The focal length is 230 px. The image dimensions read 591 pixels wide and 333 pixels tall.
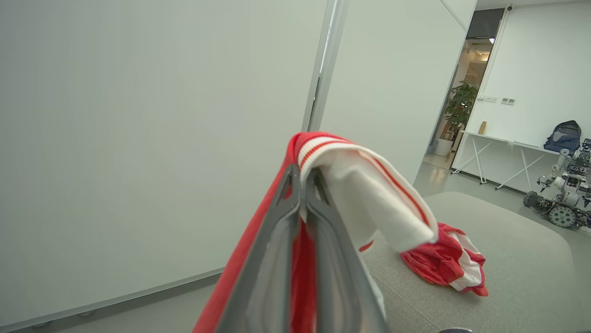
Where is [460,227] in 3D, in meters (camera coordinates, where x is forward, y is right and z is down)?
(0.700, 0.521, 0.221)

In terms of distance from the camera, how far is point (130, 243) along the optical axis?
53.2 centimetres

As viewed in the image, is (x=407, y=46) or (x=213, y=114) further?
(x=407, y=46)

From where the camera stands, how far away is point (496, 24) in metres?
3.226

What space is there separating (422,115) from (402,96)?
26.1 centimetres

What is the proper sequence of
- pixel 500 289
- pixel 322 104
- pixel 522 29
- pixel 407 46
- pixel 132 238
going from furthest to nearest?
1. pixel 522 29
2. pixel 407 46
3. pixel 322 104
4. pixel 132 238
5. pixel 500 289

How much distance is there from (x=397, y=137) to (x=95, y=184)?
45.40 inches

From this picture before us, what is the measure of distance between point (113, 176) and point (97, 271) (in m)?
0.245

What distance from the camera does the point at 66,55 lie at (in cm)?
36.3

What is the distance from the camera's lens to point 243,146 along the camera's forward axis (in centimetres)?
63.9

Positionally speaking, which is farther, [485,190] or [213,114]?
[485,190]

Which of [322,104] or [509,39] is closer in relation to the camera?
[322,104]

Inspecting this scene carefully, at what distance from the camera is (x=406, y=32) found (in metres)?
0.897

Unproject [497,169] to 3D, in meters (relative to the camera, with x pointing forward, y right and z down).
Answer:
(3.311, 3.051, 0.179)

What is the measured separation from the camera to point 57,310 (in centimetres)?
47.3

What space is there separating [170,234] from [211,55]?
46.7cm

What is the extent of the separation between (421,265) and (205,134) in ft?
1.872

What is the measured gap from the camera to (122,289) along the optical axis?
1.815 ft

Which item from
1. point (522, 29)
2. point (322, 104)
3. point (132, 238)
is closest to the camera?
point (132, 238)

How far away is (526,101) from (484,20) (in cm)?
141.9

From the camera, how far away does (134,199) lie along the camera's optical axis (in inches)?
20.04

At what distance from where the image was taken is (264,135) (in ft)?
2.195

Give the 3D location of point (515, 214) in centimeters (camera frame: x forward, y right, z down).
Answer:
(94.6, 95.8, 24.7)
